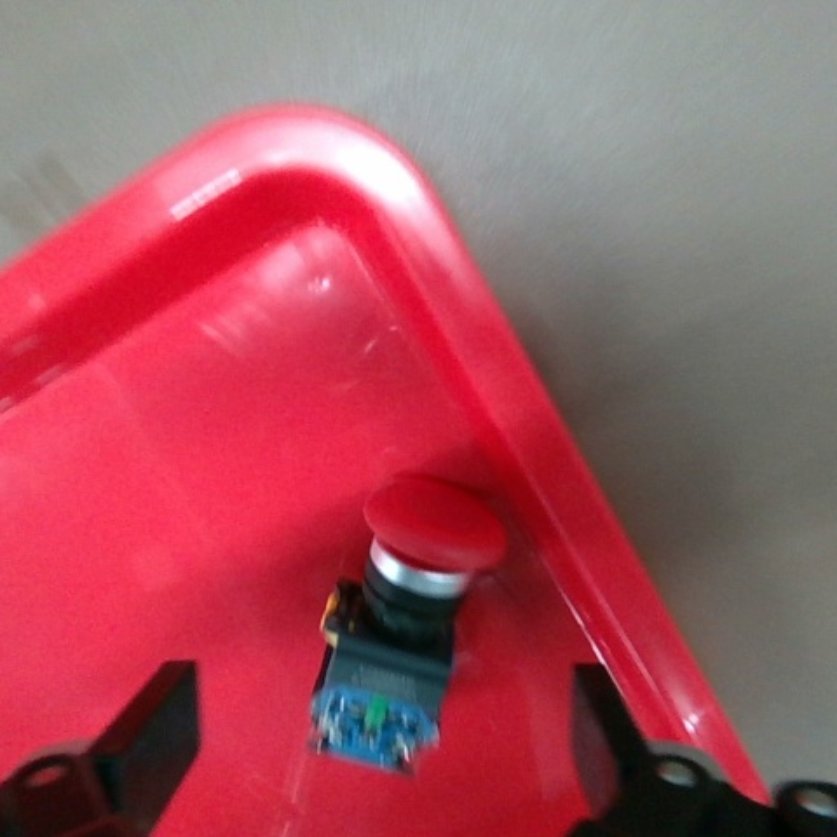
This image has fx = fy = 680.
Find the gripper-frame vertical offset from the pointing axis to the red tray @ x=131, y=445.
up: 5.4 centimetres
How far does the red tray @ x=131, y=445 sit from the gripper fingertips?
10.0 centimetres
